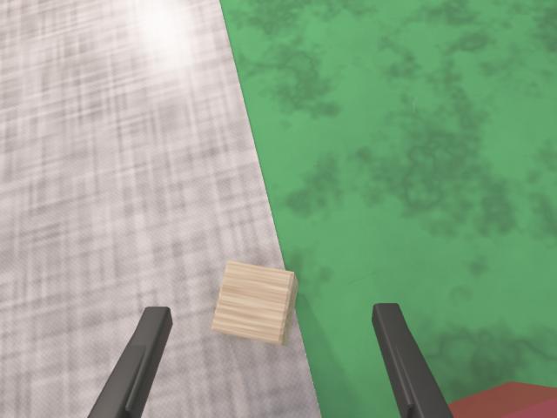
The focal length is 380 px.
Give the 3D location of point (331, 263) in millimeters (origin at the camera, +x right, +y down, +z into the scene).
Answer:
(27, 28, 199)

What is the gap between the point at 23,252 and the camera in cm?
21.9

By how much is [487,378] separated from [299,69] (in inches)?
7.79

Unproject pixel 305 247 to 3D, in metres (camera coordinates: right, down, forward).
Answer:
(0.014, 0.021, 0.204)

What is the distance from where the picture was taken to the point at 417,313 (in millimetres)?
186

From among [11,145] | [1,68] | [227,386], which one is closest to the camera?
[227,386]

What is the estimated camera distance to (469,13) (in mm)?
245

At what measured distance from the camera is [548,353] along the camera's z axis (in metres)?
0.173

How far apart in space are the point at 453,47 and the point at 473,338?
0.563 ft

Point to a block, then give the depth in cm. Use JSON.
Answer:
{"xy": [256, 303], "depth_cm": 16.4}

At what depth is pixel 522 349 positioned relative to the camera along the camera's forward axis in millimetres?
175

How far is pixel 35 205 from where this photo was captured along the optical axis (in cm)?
23.0

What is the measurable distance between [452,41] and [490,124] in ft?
0.206

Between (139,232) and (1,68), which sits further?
(1,68)

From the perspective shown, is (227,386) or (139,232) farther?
(139,232)

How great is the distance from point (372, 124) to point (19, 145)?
0.223 metres

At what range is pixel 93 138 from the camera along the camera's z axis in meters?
0.242

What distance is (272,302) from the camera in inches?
6.41
